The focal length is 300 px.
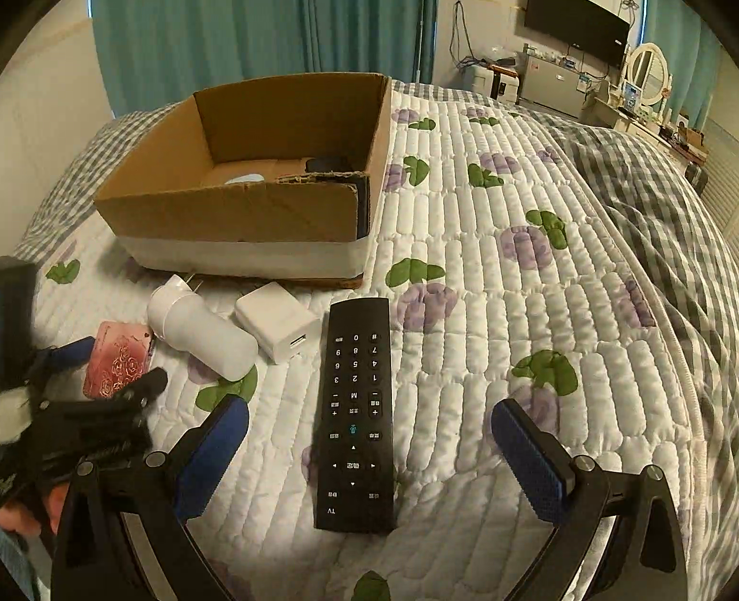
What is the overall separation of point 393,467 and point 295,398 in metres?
0.073

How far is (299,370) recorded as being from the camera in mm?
182

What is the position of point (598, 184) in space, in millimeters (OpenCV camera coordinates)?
(239, -125, 222)

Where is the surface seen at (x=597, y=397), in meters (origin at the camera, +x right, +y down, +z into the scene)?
(0.108, 0.044, 0.103)

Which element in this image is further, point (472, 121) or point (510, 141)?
point (472, 121)

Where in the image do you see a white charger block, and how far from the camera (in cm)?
(277,320), 18.2 cm

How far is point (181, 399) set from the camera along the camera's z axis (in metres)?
0.163

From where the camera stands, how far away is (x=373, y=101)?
245mm

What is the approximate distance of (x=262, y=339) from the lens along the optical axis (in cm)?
17.4

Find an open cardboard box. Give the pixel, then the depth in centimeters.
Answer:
(257, 203), 14.7 centimeters

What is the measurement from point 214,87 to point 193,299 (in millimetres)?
237

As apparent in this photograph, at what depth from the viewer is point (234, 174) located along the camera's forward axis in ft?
0.971

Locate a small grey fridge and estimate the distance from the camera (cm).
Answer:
(552, 90), 108.2 cm

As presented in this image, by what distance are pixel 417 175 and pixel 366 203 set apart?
16.8 centimetres

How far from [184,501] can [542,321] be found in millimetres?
198

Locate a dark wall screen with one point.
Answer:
(577, 20)

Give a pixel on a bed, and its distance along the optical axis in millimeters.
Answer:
(491, 288), 197 millimeters

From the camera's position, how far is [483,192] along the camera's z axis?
0.820 feet

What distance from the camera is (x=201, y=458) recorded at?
0.066m

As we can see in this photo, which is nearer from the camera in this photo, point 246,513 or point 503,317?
point 246,513

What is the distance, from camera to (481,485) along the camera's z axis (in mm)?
107

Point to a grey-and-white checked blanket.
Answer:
[658,193]

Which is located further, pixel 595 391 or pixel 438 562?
pixel 595 391
